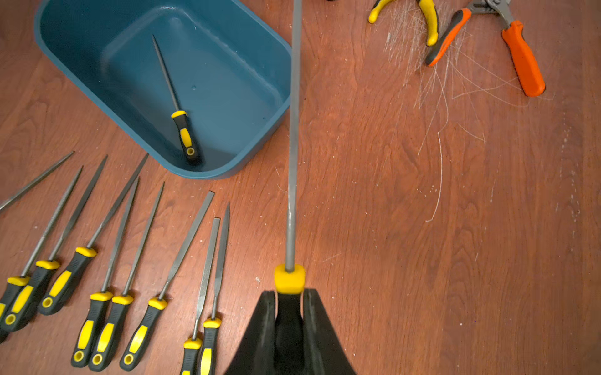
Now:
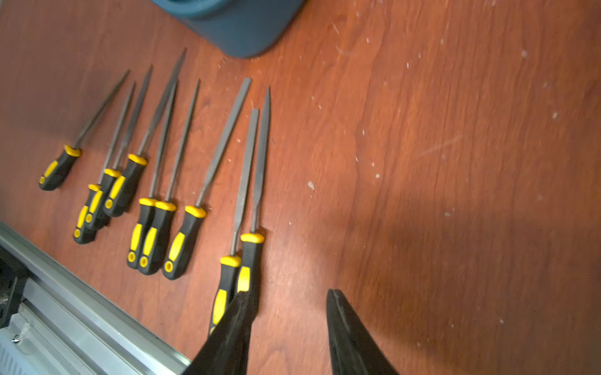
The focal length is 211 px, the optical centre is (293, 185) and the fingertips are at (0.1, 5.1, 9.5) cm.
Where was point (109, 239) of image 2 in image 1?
[32, 337]
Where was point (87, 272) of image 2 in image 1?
out of view
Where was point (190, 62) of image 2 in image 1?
[154, 164]
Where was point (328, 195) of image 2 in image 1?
[269, 286]
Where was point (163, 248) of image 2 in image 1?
[118, 340]
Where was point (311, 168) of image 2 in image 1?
[258, 267]
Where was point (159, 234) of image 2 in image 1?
[116, 328]
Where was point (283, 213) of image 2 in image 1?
[236, 300]
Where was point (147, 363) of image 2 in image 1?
out of view
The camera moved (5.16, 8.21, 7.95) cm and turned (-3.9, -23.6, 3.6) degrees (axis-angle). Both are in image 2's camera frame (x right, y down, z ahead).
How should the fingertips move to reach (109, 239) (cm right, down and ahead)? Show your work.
Same point in image 1: (32, 337)
Lens distortion: small
Corrected for the turn = (32, 337) rotated by (3.9, 23.6, -3.6) degrees = (194, 286)
Shift in x = 194 − 109 = 85 px
Pixels from centre = 194 − 293 = -99 px
Depth = (focal length × move right − pixels from centre × move ahead) / shift = (211 × 5.16 − (-99) × 7.95) / 85 = (1088.76 − (-787.05)) / 85 = 1875.81 / 85 = 22.1 cm
Right of the camera ≈ -19.4 cm
Down from the camera ≈ 5.3 cm
From the fingertips = (right, down, depth) − fingertips = (-19.4, 5.3, 22.1) − (0.1, 5.1, 9.5) = (-19.5, 0.2, 12.6) cm
Between the fingers? no
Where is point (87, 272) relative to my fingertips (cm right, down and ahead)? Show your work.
Same point in image 1: out of view, so can't triangulate
Depth ≈ 22.8 cm
Right of the camera ≈ -22.4 cm
Down from the camera ≈ 8.8 cm
From the fingertips = (right, down, depth) − fingertips = (-22.4, 8.8, 22.8) − (0.1, 5.1, 9.5) = (-22.5, 3.7, 13.3) cm
Between the fingers? no
